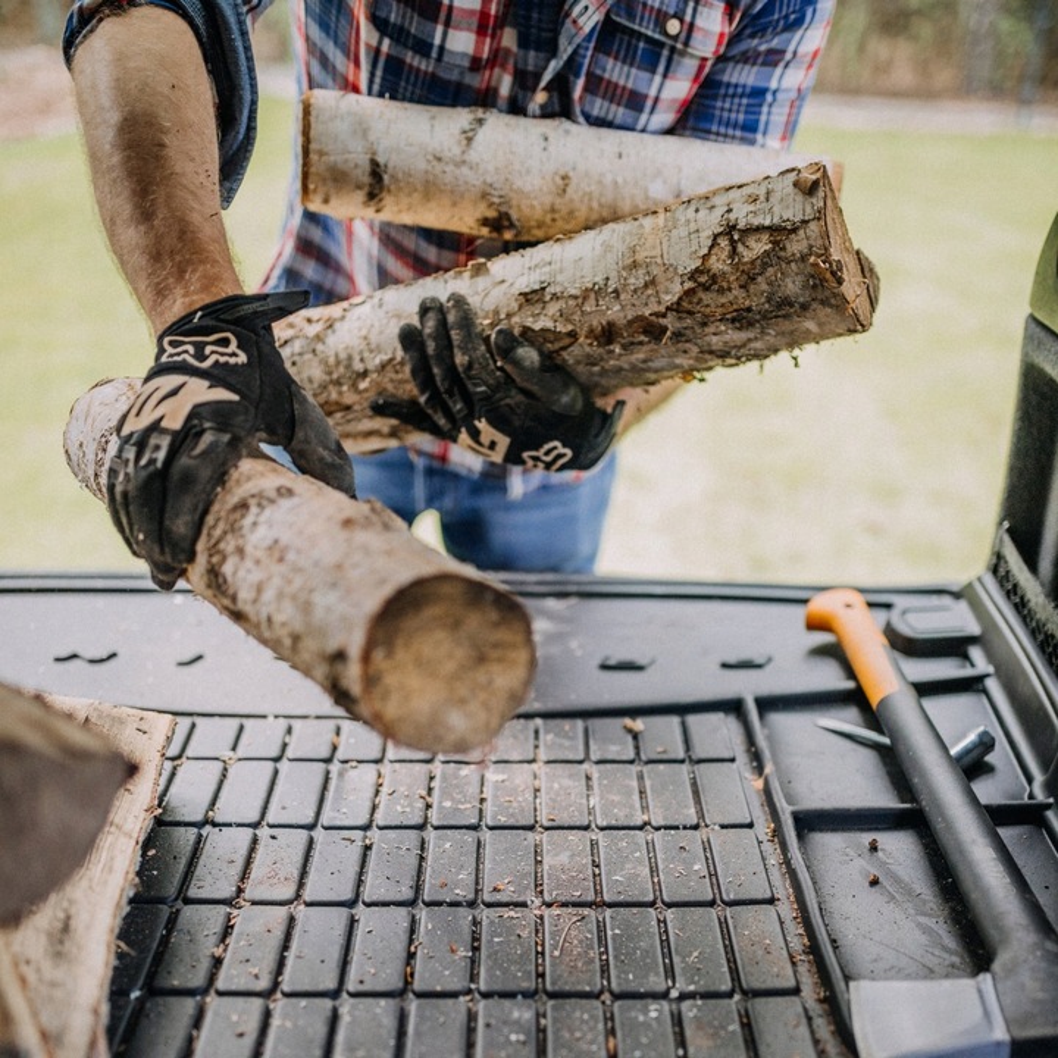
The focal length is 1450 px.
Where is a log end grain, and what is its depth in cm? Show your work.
Location: (447, 663)
Edges: (388, 735), (504, 591)
Size in pixels = √((504 - 388)² + (735 - 591)²) = 185 px
True size ≈ 9.5 cm
Distance from the camera = focal length · true size / size in pixels = 1450 · 9.5 / 185 = 74.5 cm
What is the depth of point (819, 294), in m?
0.923
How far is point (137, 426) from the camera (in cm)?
81.8
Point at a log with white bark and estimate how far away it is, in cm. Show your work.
Location: (616, 297)
Edges: (290, 363), (858, 253)
Size in pixels = √((858 - 290)² + (363 - 253)²) = 579 px
True size ≈ 39.4 cm
Distance from the camera = focal length · true size / size in pixels = 1450 · 39.4 / 579 = 98.7 cm
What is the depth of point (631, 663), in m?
1.057
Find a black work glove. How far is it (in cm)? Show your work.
Location: (210, 426)
Edges: (131, 550), (299, 291)
Size in pixels = √((299 - 131)² + (550 - 291)²) = 309 px
True size ≈ 17.6 cm
Distance from the camera = focal length · true size / size in pixels = 1450 · 17.6 / 309 = 82.6 cm
